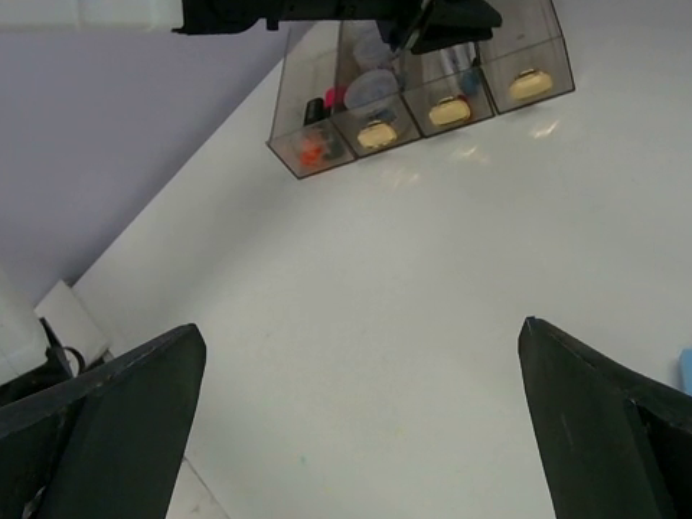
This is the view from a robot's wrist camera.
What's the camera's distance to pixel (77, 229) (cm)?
77
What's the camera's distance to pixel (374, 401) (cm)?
46
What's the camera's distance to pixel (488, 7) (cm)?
51
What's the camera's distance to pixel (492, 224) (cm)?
50
